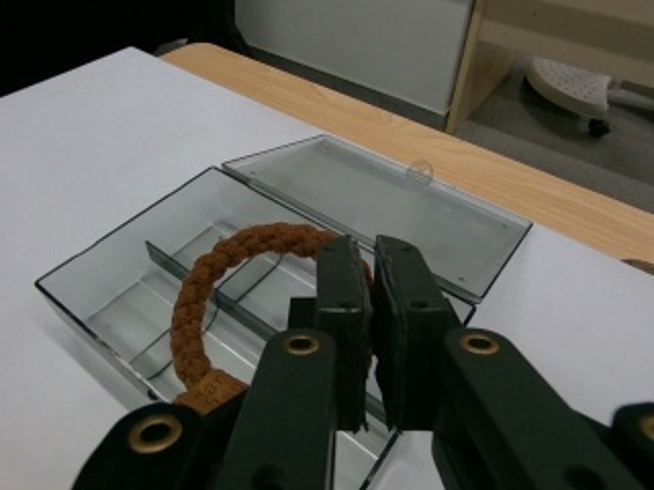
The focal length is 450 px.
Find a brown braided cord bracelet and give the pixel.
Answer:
(231, 280)

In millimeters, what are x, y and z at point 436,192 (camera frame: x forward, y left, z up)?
(334, -82, 39)

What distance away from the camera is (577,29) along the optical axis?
1.131 meters

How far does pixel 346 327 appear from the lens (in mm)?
74

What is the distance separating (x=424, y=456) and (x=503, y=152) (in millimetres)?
1462

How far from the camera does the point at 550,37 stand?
117.0 centimetres

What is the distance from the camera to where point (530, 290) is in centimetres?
27.6

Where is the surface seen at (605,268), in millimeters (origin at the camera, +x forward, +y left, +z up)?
(291, -184, -15)

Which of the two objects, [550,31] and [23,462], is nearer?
[23,462]

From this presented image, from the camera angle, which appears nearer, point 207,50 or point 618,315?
point 618,315

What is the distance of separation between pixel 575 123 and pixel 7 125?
5.816 ft

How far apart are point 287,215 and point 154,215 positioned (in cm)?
7.7

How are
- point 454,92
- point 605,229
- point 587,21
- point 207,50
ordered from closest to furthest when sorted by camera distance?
1. point 605,229
2. point 207,50
3. point 587,21
4. point 454,92

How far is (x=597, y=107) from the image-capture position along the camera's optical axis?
59.85 inches

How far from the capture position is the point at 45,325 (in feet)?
0.825

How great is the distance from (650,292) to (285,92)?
0.376 meters

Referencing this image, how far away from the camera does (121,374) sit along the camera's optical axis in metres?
0.232

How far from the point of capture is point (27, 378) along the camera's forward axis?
229mm
